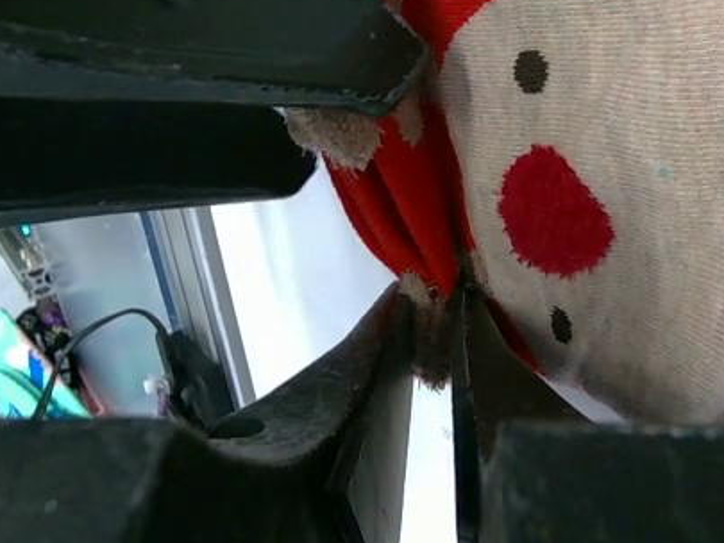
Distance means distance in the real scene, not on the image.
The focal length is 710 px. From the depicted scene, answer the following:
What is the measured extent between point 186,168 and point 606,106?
8.2 cm

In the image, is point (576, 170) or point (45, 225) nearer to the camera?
point (576, 170)

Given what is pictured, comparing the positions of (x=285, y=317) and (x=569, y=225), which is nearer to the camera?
(x=569, y=225)

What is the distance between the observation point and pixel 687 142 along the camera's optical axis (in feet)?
0.263

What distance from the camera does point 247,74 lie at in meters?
0.089

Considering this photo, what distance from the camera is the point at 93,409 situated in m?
0.755

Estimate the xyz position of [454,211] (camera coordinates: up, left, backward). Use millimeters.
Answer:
(11, -17, -130)

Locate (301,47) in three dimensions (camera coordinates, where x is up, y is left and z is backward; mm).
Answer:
(30, 8, -94)

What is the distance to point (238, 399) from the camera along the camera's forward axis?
332 mm

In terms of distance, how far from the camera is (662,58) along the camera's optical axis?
79 mm

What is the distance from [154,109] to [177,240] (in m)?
0.191

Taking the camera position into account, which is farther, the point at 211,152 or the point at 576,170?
the point at 211,152

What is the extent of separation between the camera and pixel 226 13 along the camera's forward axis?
89 millimetres

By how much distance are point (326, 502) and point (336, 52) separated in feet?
0.189

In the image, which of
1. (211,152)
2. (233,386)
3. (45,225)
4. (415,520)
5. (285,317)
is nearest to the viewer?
(211,152)

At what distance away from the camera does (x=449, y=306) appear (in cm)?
13.4

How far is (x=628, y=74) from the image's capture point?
8.4 centimetres

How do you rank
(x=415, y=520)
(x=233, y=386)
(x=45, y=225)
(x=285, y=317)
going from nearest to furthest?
(x=415, y=520)
(x=285, y=317)
(x=233, y=386)
(x=45, y=225)

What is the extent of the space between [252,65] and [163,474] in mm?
61

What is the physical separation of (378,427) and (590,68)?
61 mm

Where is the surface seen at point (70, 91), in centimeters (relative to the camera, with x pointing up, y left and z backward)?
(2.1, 3.3, -8.3)

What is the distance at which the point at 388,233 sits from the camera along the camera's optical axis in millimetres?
136
